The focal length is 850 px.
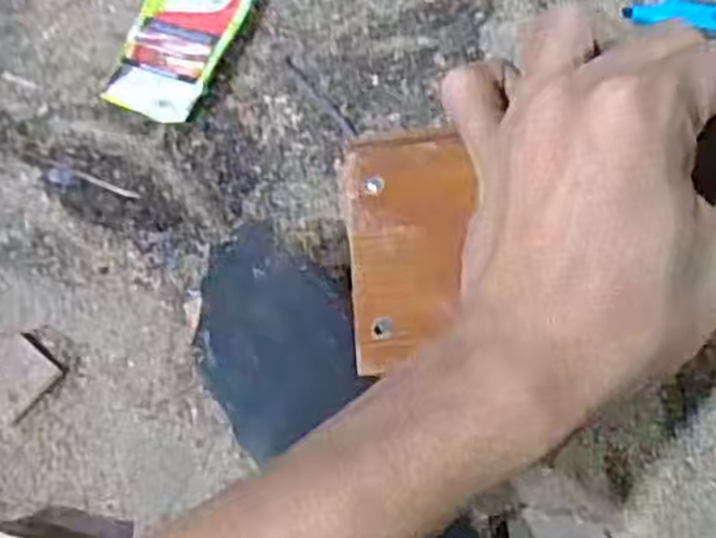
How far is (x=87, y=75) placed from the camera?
0.52m

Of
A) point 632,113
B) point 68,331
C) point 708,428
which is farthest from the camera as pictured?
point 68,331

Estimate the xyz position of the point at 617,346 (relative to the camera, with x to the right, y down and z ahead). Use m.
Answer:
(0.071, 0.021, 0.227)

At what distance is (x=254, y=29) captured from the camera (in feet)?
1.67

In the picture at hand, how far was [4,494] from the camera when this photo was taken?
1.550ft

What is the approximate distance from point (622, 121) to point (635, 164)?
0.039ft

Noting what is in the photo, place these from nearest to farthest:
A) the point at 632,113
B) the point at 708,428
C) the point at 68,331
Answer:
the point at 632,113 < the point at 708,428 < the point at 68,331

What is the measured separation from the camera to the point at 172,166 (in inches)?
19.64

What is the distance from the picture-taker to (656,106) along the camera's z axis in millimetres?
217

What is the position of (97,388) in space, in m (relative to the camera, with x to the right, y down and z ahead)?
(-0.141, 0.065, 0.477)

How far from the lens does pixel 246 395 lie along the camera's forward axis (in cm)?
43.5

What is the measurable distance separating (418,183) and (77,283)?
26.5 centimetres

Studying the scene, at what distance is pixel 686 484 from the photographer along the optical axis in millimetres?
431

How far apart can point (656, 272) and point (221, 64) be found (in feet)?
1.12

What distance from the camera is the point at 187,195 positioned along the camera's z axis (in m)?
0.49

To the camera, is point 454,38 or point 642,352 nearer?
point 642,352

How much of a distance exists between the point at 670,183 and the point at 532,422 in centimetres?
7.3

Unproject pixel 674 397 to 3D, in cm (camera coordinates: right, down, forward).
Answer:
(16.8, 6.8, 44.0)

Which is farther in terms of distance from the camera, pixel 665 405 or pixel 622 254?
pixel 665 405

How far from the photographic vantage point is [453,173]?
0.30 m

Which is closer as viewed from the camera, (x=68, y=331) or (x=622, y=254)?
(x=622, y=254)

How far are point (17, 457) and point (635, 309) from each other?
37.2 centimetres

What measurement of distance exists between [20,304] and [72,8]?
18.2 cm
